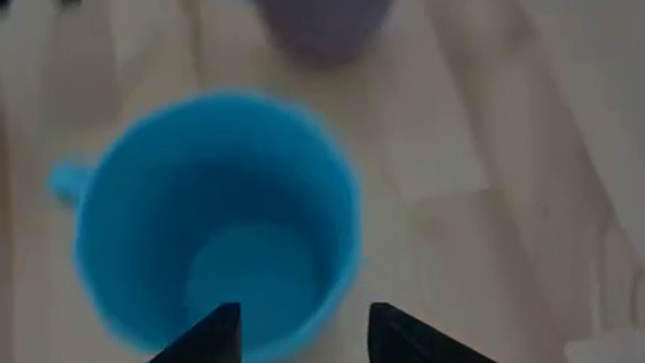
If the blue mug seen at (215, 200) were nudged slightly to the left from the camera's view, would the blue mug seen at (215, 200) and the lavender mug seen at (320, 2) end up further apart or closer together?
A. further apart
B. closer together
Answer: A. further apart
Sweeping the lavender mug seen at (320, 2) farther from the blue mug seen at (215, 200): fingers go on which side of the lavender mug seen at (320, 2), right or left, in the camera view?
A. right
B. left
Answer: B. left
